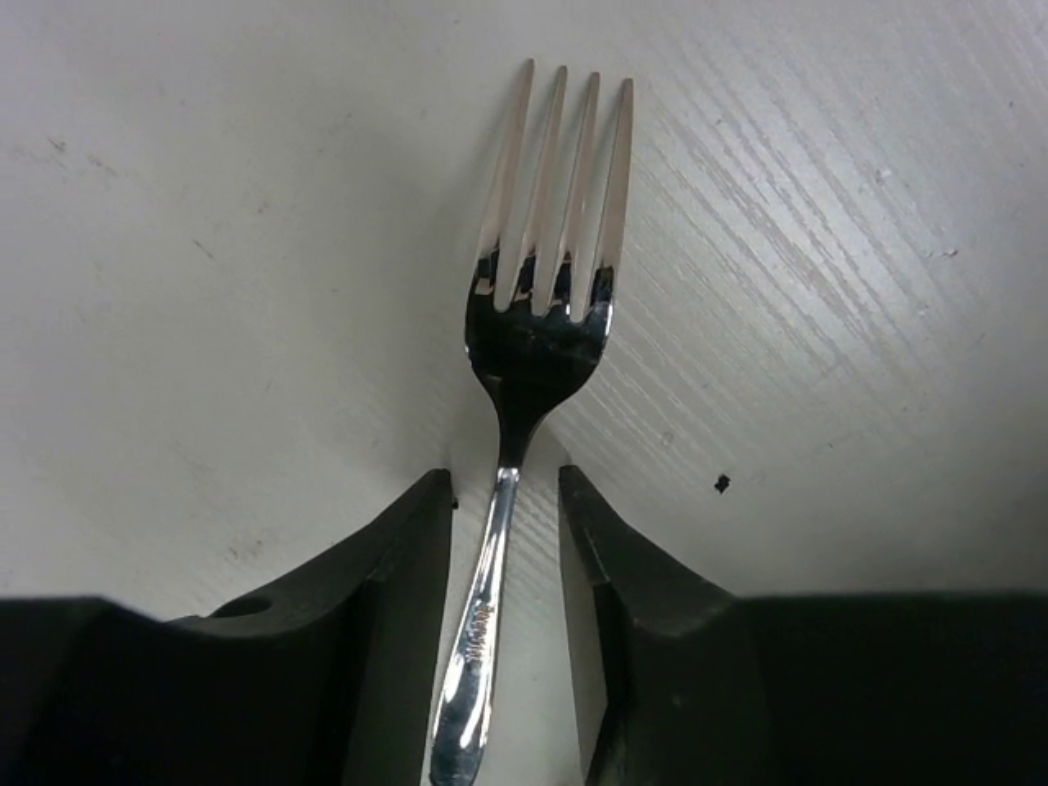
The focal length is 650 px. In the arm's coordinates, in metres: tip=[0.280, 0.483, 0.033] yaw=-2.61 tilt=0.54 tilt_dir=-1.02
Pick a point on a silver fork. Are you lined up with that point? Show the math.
Silver fork: at (529, 359)
Spot straight below the gripper: (504, 481)
Error right in the picture: about 0.007 m
Error up in the picture: about 0.031 m
Picture right, in the arm's axes = (cos(yaw), sin(yaw)) = (cos(-2.61), sin(-2.61)) = (-0.862, -0.507)
Picture up, in the arm's axes = (-sin(yaw), cos(yaw)) = (0.507, -0.862)
Move = error right * picture right + error up * picture up = 0.007 * (-0.862, -0.507) + 0.031 * (0.507, -0.862) = (0.010, -0.030) m
New position = tip + move = (0.280, 0.483) + (0.010, -0.030) = (0.290, 0.453) m
Distance to move = sqrt(0.010^2 + (-0.030)^2) = 0.032 m
Lined up (within 0.02 m)? 0.032 >= 0.02, so no
